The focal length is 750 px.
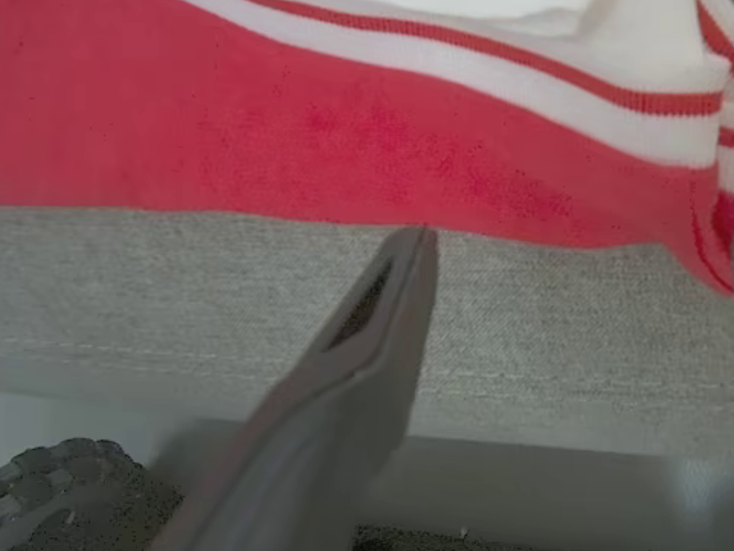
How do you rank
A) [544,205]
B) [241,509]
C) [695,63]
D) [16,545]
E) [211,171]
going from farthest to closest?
[16,545], [211,171], [544,205], [695,63], [241,509]

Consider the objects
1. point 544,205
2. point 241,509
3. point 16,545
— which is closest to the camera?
point 241,509

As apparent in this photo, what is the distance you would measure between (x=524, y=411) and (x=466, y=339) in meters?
0.022

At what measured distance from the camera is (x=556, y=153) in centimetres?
12.4

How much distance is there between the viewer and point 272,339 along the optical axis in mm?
199

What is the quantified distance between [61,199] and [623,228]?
0.136 metres

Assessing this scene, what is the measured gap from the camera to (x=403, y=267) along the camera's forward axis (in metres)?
0.101

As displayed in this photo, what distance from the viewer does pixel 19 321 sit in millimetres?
239

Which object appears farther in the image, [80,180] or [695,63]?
[80,180]

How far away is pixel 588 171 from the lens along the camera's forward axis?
0.122 metres

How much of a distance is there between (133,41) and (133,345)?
0.262 ft

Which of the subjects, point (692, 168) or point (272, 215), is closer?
point (692, 168)

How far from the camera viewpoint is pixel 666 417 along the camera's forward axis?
160 mm

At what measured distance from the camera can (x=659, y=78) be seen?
102 mm

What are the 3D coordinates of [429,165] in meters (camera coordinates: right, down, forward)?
(0.012, -0.022, 0.155)

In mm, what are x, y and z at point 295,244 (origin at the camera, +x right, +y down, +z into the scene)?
(-15, -7, 185)

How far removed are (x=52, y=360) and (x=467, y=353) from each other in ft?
0.400

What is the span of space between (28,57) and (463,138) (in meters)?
0.108

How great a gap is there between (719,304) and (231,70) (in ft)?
0.373

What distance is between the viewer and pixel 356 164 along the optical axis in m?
0.164

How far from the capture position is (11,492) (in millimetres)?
536

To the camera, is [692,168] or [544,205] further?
[544,205]

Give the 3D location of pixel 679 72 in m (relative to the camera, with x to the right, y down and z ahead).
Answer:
(0.044, -0.029, 0.101)
